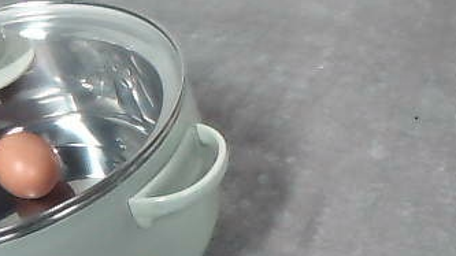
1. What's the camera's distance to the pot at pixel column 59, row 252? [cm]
around 32.5 cm
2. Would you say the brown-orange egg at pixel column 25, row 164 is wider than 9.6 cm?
nope
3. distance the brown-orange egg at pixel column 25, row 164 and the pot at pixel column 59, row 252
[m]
around 0.121 m
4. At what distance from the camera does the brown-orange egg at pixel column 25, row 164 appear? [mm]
around 419 mm
